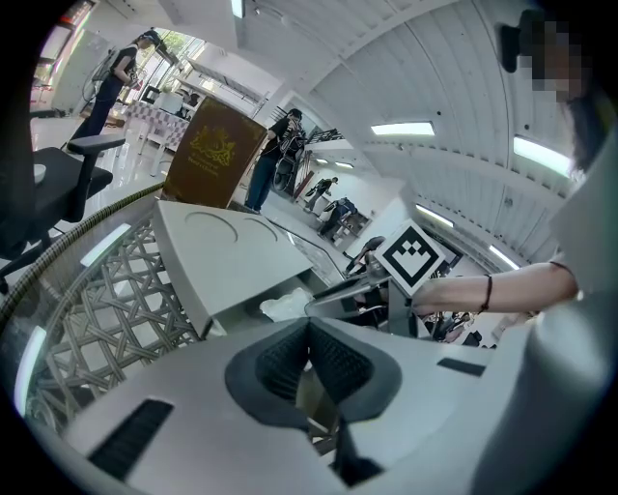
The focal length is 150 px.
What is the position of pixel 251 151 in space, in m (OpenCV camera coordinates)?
(-0.114, -0.193, 0.254)

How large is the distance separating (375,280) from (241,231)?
0.217 m

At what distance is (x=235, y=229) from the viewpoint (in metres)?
0.225

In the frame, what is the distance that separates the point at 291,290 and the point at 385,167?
4715 millimetres

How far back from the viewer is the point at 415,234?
145 mm

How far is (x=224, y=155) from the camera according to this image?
0.798ft

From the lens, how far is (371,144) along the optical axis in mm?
3102

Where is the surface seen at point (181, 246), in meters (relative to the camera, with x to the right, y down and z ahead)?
(-0.134, -0.001, 0.126)

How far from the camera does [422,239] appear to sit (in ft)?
0.465

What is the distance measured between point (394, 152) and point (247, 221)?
11.948ft

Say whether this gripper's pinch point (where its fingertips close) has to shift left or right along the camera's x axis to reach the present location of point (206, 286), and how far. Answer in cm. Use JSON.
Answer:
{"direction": "left", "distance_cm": 10.2}

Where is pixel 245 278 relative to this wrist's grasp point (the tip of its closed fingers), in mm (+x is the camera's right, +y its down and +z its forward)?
(-80, -16, 50)

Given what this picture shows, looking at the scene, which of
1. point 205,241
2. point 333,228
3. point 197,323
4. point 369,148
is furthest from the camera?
point 333,228

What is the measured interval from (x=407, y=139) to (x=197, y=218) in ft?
11.533

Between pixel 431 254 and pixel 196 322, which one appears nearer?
pixel 196 322

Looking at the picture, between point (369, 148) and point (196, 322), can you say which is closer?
point (196, 322)

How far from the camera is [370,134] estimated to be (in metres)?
2.841

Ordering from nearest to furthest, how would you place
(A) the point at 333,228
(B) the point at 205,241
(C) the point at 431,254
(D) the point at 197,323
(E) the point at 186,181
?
(D) the point at 197,323 → (C) the point at 431,254 → (B) the point at 205,241 → (E) the point at 186,181 → (A) the point at 333,228

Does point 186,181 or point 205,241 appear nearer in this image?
point 205,241

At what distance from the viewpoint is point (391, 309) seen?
0.483 feet

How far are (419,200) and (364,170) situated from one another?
1.989 meters

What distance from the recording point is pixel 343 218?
4280 mm

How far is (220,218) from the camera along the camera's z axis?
221mm

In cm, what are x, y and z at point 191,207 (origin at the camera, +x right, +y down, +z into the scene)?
(-17.7, -6.0, 18.4)

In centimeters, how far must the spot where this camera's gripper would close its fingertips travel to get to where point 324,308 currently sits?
9.2

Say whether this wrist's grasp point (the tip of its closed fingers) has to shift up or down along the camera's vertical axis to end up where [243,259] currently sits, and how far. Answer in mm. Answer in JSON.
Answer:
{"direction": "up", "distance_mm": 36}

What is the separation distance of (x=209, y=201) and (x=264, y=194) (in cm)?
202.3
